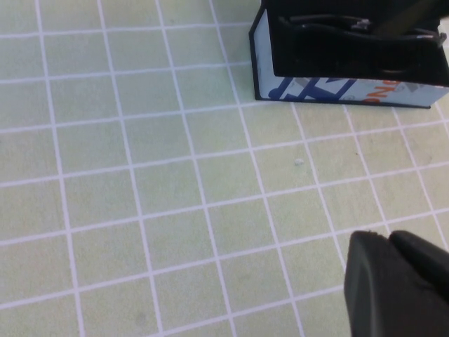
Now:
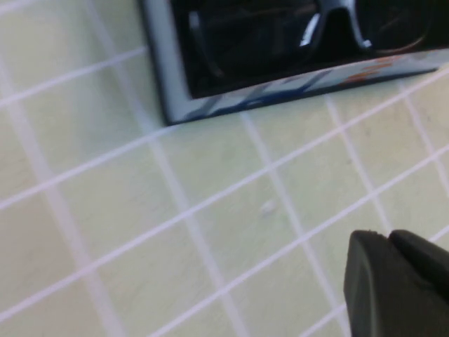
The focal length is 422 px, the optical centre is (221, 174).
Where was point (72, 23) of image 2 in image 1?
[211, 41]
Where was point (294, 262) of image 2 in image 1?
[309, 196]
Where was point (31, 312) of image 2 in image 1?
[155, 168]
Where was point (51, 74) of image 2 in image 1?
[194, 61]
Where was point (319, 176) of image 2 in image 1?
[335, 155]
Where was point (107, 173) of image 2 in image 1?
[211, 115]
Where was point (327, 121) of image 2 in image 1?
[347, 127]
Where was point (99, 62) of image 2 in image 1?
[220, 62]
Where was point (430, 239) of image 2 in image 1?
[404, 214]
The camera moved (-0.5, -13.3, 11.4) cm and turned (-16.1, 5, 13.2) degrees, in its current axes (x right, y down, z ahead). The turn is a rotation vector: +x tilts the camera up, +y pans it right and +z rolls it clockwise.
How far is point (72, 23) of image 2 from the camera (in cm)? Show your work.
Same point in image 1: (211, 41)
Lens distortion: small
Corrected for the turn = (211, 41) rotated by (16.1, -5, -13.2) degrees = (120, -96)
Disparity in y = -96 − 23 = -119 px
Pixels from centre = -96 − 174 = -270 px
Depth = (focal length × move down − pixels from centre × move ahead) / disparity = (422 × (-13.3) − (-270) × 11.4) / (-119) = (-5612.6 − (-3078)) / (-119) = -2534.6 / (-119) = 21.3 cm
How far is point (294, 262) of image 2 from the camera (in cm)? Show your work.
Same point in image 1: (309, 196)
Lens distortion: small
Corrected for the turn = (309, 196) rotated by (16.1, -5, -13.2) degrees = (262, 60)
Disparity in y = 60 − 262 = -202 px
Pixels from centre = 60 − 174 = -114 px
Depth = (focal length × move down − pixels from centre × move ahead) / disparity = (422 × (-13.3) − (-114) × 11.4) / (-202) = (-5612.6 − (-1299.6)) / (-202) = -4313 / (-202) = 21.4 cm
